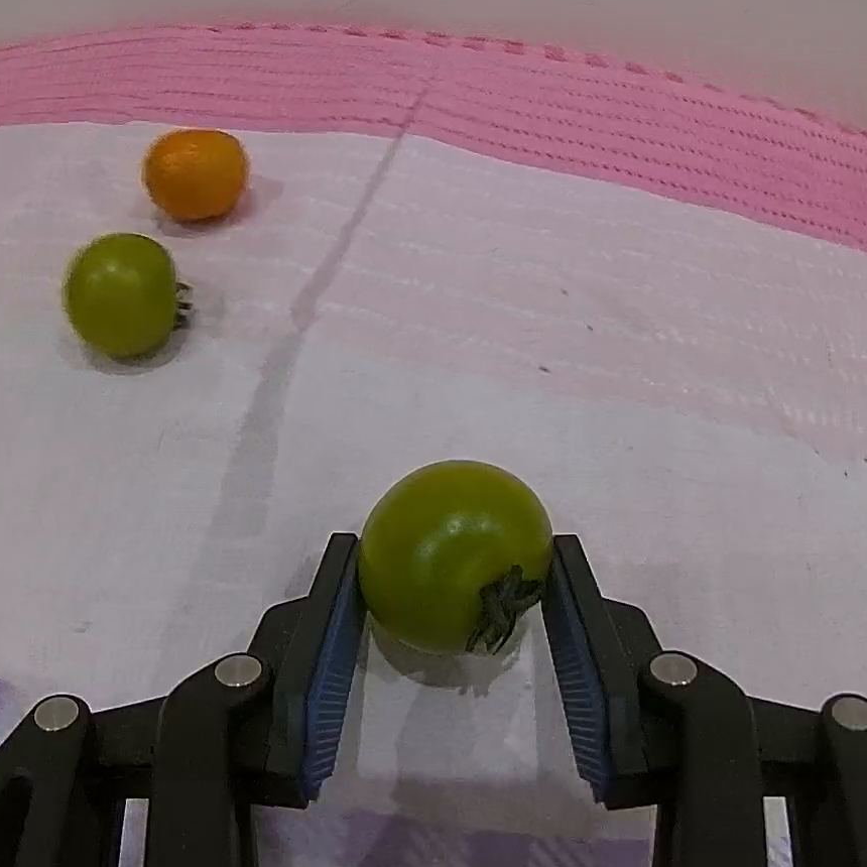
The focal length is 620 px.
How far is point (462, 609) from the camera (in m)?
0.100
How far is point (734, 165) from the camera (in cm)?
28.7
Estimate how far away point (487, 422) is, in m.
0.166
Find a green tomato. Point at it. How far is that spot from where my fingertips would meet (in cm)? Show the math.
Where the fingertips would meet: pixel (458, 563), depth ≈ 12.9 cm
Green tomato: pixel (447, 550), depth ≈ 10.1 cm
Forward = object depth - fingertip depth = 10.1 - 12.9 = -2.8 cm
Right of the fingertips ≈ -0.2 cm
Down from the fingertips ≈ -1.0 cm
Distance = √(forward² + right² + down²) = √((-2.8)² + (-0.2)² + (-1.0)²) = 3.0 cm
